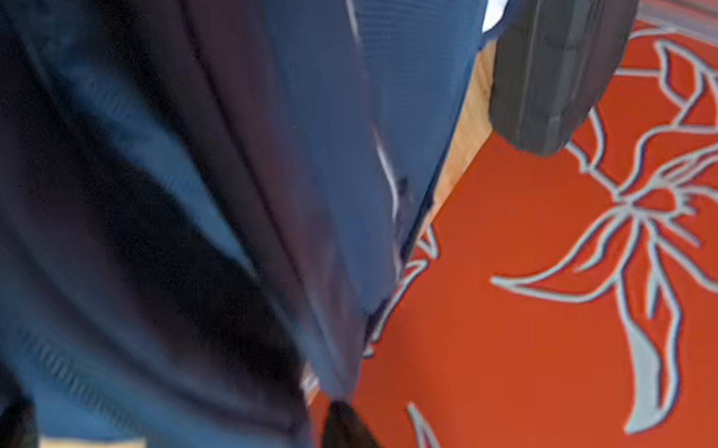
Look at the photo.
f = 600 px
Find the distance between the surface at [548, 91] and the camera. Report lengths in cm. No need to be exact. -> 60
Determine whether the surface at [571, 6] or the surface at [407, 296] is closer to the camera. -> surface at [571, 6]
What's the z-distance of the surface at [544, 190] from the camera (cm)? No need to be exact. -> 80
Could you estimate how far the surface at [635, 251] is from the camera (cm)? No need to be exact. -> 77
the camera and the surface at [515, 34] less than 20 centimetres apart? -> no
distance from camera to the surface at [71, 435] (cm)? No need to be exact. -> 12
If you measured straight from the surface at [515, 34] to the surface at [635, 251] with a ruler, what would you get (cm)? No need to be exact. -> 30
